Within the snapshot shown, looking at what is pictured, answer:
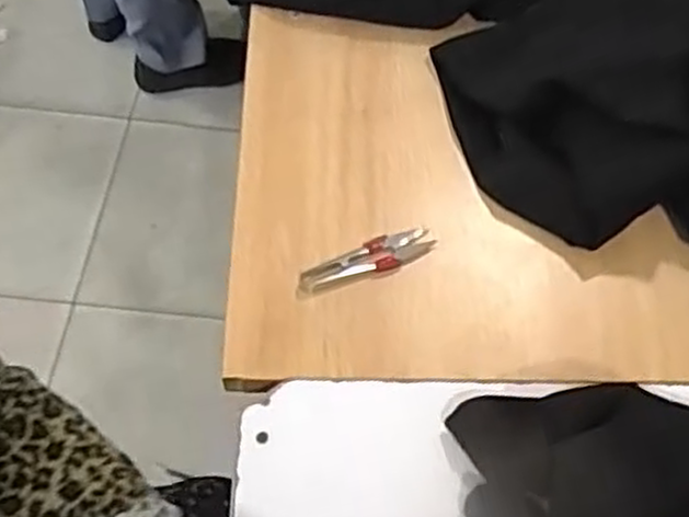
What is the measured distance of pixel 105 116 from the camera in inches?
62.42

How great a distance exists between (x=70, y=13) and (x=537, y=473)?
1.458 m

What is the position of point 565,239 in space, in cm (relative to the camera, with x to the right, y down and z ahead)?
(16.5, -1.4, 61.7)

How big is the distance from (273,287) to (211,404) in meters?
0.736

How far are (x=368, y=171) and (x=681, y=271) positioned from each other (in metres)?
0.246

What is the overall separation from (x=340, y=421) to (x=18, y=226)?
109.3 cm

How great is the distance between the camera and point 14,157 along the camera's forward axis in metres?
1.539

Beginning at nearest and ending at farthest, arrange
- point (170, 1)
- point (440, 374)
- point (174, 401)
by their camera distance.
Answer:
1. point (440, 374)
2. point (174, 401)
3. point (170, 1)

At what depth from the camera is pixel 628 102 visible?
60.2 centimetres

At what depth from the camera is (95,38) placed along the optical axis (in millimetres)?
1632

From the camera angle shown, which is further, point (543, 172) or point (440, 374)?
point (543, 172)

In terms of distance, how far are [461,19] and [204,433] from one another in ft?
2.567

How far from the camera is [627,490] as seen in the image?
0.476 metres

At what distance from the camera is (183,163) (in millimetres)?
1523

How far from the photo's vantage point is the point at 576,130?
0.617 meters

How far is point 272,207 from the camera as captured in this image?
627mm

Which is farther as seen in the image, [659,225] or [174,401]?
[174,401]

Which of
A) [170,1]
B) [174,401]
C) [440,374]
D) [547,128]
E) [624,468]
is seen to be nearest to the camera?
[624,468]

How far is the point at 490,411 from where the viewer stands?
1.738ft

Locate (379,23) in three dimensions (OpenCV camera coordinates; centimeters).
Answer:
(3.1, -20.4, 72.4)

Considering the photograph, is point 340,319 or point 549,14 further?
point 549,14

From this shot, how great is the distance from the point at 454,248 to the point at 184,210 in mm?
930

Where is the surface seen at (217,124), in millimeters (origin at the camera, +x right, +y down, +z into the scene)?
(-234, -248, 1554)
